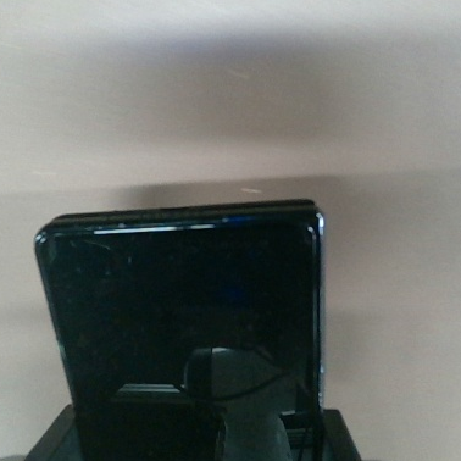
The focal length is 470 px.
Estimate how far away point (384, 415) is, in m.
0.205
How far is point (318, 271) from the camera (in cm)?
11.4
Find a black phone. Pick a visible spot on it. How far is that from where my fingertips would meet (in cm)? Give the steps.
Where the fingertips would meet: pixel (207, 426), depth ≈ 16.4 cm
Black phone: pixel (184, 307), depth ≈ 11.9 cm
Ahead = object depth − fingertip depth = 11.9 − 16.4 = -4.5 cm
Right of the fingertips ≈ -0.3 cm
Down from the fingertips ≈ -4.6 cm
Total distance = √(ahead² + right² + down²) = √((-4.5)² + (-0.3)² + (-4.6)²) = 6.4 cm
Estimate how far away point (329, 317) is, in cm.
18.4
